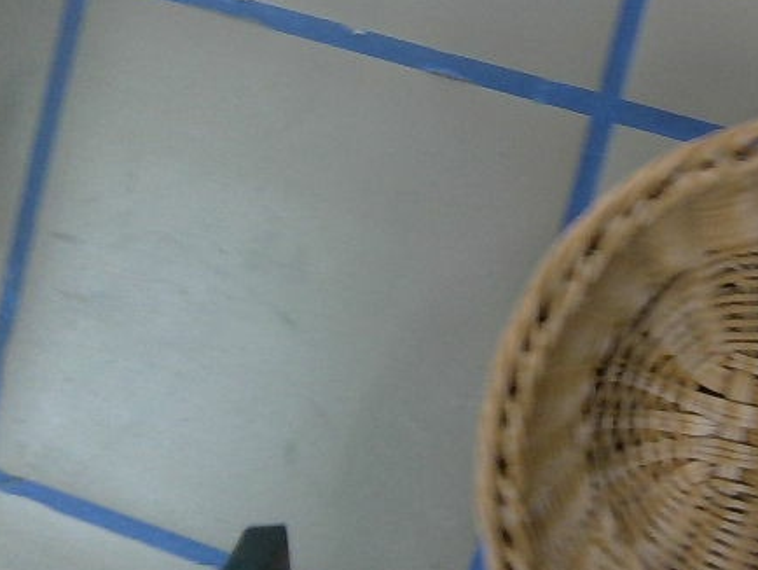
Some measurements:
From the wrist camera's view, toward which side should the basket at (715, 338) be moved to get in line with the gripper?
left
Picture the gripper moving 10 cm forward the way it points: would its fingertips end up past the basket at (715, 338)? True or false?
false
